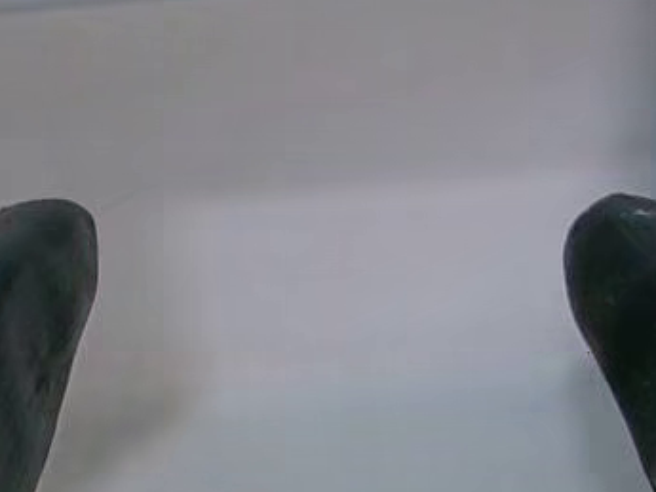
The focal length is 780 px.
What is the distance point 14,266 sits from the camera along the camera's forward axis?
0.236 feet

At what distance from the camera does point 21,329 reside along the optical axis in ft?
0.237

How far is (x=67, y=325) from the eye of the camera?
0.288 feet

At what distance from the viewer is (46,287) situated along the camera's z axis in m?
0.079

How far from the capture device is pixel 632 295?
84mm

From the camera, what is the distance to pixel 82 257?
94 millimetres

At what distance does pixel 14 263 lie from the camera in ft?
0.238
